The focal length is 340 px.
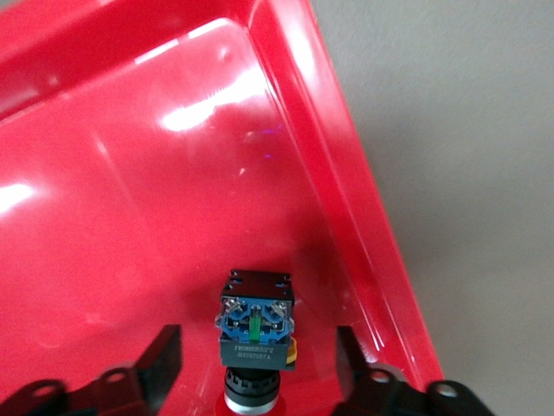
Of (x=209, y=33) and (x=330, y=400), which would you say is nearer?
(x=330, y=400)

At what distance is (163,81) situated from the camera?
15.2 cm

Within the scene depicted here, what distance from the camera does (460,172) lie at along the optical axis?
165mm

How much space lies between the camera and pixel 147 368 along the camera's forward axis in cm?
11.2

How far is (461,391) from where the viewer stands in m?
0.10

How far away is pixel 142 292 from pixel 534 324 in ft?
0.72

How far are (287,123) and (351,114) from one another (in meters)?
0.03

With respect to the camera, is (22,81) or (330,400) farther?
(22,81)

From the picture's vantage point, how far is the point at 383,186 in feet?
0.55

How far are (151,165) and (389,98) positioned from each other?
118 millimetres

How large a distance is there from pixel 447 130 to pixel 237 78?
102mm

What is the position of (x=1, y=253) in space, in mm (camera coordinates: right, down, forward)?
(-147, 22, 176)

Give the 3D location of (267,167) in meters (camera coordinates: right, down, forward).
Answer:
(-0.006, -0.021, 0.163)

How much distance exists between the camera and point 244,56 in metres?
0.15

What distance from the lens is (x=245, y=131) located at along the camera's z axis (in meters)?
0.16

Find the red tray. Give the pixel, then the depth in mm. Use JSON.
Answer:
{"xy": [130, 173], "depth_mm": 164}

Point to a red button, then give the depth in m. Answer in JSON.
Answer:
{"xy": [257, 326], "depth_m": 0.158}

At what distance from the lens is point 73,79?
5.79 inches

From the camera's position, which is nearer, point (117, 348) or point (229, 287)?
point (229, 287)
